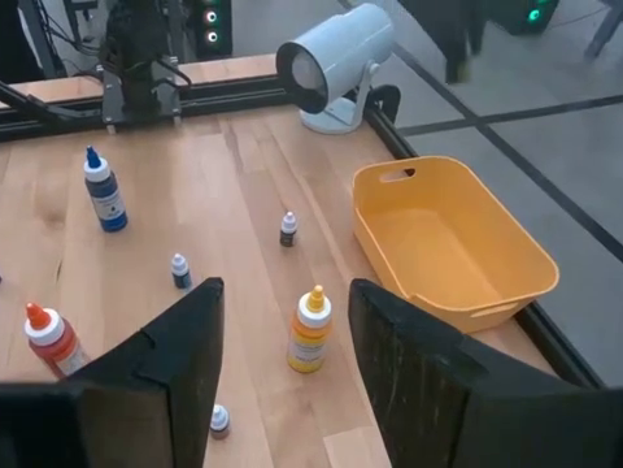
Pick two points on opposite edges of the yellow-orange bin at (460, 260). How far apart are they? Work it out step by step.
True size ≈ 21.5 cm
Opposite edges: (370, 166), (508, 316)
Apparent size = √((508 − 370)² + (316 − 166)²) = 204 px
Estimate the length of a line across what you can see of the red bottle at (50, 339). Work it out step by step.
True size ≈ 3.5 cm
Opposite edges: (36, 354), (68, 322)
Apparent size = √((68 − 36)² + (354 − 322)²) = 45 px
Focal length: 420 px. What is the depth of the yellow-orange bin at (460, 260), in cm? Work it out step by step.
Depth = focal length × true size / apparent size = 420 × 21.5 / 204 = 44.3 cm
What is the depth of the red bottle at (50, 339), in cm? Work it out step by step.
Depth = focal length × true size / apparent size = 420 × 3.5 / 45 = 32.7 cm
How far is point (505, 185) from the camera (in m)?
1.848
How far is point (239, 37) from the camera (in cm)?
285.9
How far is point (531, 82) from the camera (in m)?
2.476
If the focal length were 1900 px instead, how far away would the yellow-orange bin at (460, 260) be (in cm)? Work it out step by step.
Depth = focal length × true size / apparent size = 1900 × 21.5 / 204 = 200.2 cm
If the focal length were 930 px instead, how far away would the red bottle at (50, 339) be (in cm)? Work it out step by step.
Depth = focal length × true size / apparent size = 930 × 3.5 / 45 = 72.3 cm
